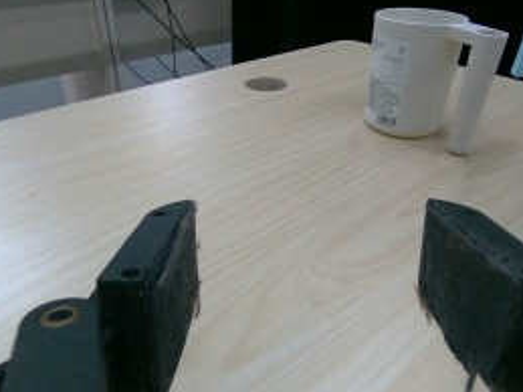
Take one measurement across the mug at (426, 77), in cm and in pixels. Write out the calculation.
True span ≈ 11.4 cm
Opposite edges: (409, 136), (446, 10)
Span in the image = √((446 - 409)² + (136 - 10)²) = 131 px
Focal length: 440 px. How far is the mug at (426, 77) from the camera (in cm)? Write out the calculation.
Depth = focal length × true span / span in the image = 440 × 11.4 / 131 = 38.3 cm
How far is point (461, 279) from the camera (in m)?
0.086
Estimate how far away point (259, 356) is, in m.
0.196
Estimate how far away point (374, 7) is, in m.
1.204
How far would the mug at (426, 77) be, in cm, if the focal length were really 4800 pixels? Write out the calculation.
Depth = focal length × true span / span in the image = 4800 × 11.4 / 131 = 417.7 cm
